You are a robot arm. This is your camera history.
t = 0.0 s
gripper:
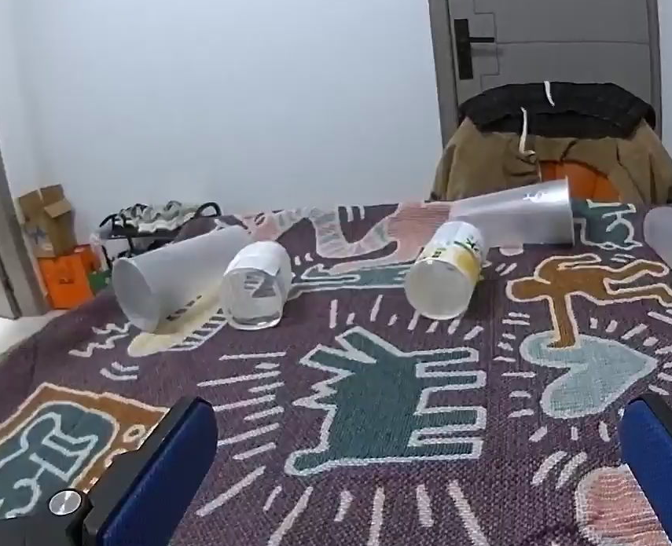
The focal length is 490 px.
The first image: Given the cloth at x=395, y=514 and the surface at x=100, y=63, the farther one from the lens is the surface at x=100, y=63.
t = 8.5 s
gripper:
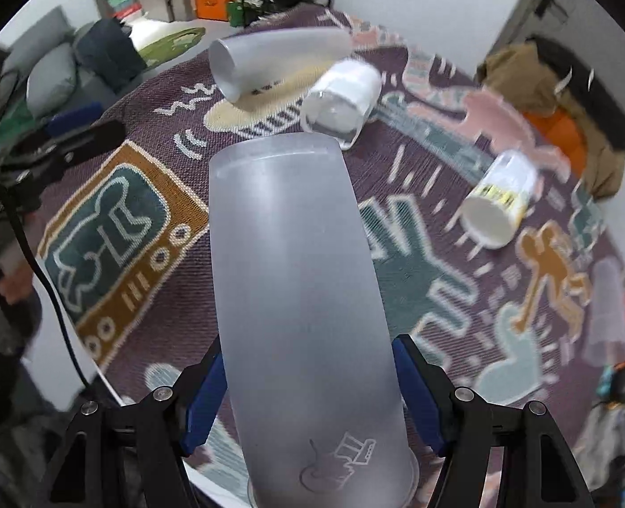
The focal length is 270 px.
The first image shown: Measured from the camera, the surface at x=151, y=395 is 16 inches away.
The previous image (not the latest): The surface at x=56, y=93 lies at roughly 85 inches from the camera.
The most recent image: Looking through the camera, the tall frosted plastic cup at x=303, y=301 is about 4 inches away.
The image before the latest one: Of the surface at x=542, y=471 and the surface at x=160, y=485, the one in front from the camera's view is the surface at x=160, y=485.
